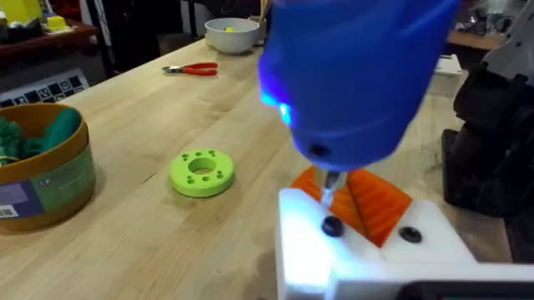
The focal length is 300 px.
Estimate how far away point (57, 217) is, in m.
0.351
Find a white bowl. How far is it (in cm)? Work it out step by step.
Pixel: (232, 33)
Endpoints: (205, 35), (259, 35)
Apparent size = 259 - 205 = 54 px
Actual size ≈ 14.7 cm
Distance = focal length · actual size / apparent size = 300 · 14.7 / 54 = 81.7 cm
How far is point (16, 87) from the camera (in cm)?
136.5
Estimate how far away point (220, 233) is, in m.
0.355
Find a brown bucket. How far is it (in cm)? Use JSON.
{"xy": [42, 180], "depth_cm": 31.4}
